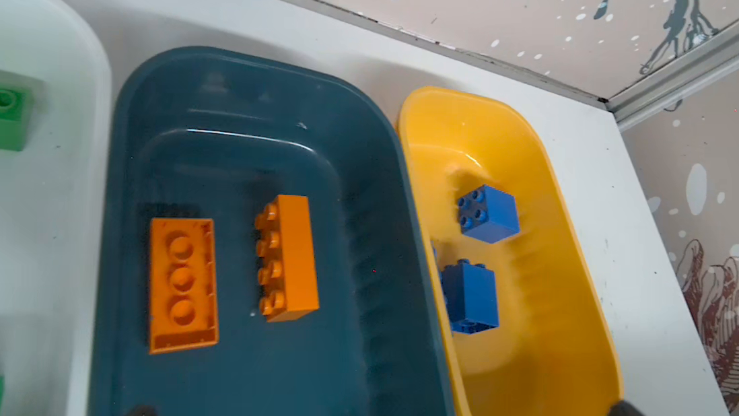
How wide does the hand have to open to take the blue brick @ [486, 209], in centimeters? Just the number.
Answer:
5.1
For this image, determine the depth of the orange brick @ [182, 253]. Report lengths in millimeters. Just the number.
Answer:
246
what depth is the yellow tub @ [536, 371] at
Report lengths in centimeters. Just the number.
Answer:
37.1
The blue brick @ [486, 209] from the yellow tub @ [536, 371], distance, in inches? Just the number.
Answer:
5.2
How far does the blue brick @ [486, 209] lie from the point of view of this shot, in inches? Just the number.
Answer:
14.6
